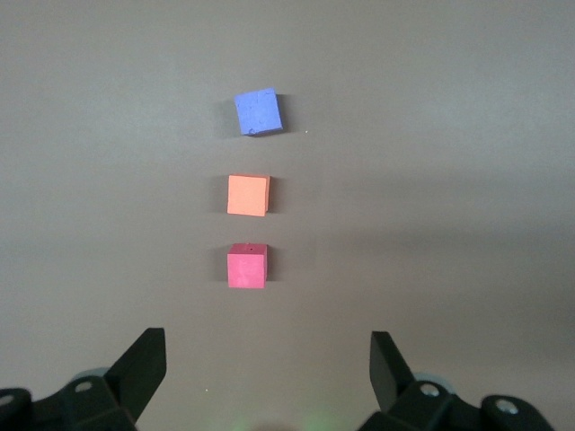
How far to the left or right of where the gripper is pointing is the blue block near (258, 111)? Answer in a sentence.
Relative to the jaws, the side-to-side position of the blue block near (258, 111) is 1.5 inches left.
Along the approach axis, how far is the blue block near (258, 111) ahead of the jaws? Answer in a sentence.
The approach-axis offset between the TCP and the blue block near (258, 111) is 14.7 inches.
